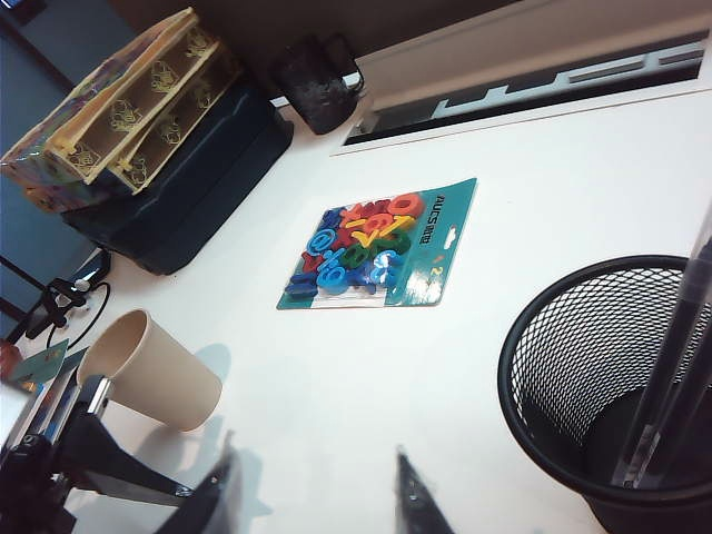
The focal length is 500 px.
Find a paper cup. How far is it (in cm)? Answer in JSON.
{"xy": [159, 378], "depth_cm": 39.0}
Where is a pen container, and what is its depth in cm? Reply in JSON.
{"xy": [580, 350], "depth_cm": 22.0}
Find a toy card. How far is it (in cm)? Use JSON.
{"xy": [379, 253], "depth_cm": 42.7}
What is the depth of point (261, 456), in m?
0.367
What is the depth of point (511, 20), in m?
0.497
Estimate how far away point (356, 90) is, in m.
0.684
